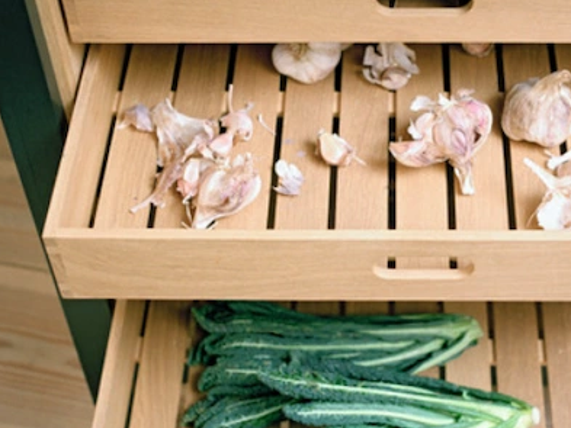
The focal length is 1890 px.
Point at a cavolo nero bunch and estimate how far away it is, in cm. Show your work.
Position in the image: (342, 395)
Endpoints: (202, 380), (536, 418)
Span in the image = sqrt((536 - 202)^2 + (418 - 380)^2) = 336 px
Physical span: about 27.7 cm
Depth = focal length * physical span / span in the image = 1890 * 27.7 / 336 = 155.8 cm
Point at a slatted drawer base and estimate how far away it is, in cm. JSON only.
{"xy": [423, 206], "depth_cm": 145.8}
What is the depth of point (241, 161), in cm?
147.3
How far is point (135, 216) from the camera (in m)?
1.46
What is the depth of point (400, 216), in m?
1.45
